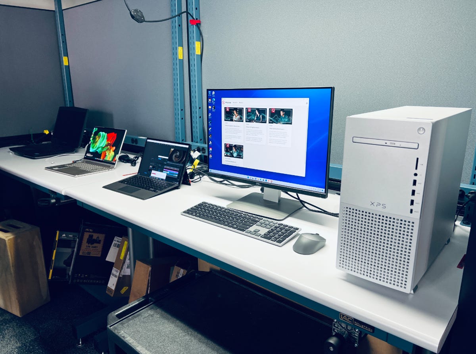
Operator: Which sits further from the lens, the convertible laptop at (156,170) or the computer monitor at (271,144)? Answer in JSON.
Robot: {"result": "convertible laptop"}
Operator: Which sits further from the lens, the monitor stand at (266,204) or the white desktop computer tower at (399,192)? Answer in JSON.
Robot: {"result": "monitor stand"}
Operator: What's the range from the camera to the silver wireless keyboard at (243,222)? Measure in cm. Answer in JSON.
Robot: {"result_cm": 153.3}
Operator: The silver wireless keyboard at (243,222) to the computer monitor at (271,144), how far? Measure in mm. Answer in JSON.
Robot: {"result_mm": 290}
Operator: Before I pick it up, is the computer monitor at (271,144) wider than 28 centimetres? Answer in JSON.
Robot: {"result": true}
